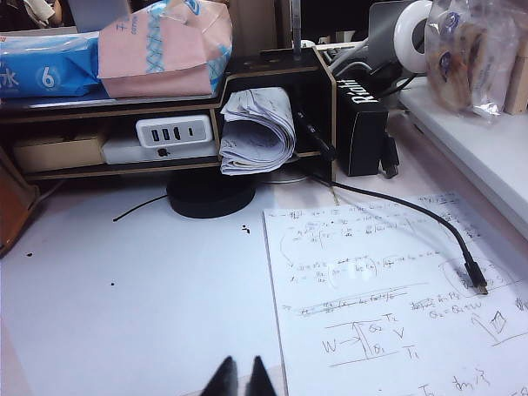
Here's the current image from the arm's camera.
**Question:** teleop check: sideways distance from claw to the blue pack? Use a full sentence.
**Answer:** To be in line with the blue pack, the fingertips should slide 0.225m to the left.

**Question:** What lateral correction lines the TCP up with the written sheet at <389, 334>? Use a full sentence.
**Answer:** Lining my fingers up with the written sheet at <389, 334> takes a sideways move of 0.081m to the right.

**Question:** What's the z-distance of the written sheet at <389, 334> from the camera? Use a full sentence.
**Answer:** In this image, the depth of the written sheet at <389, 334> is roughly 0.279m.

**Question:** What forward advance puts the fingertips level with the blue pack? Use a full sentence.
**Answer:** The blue pack lies ahead of the gripper tips, along the gripper axis, by 0.350m.

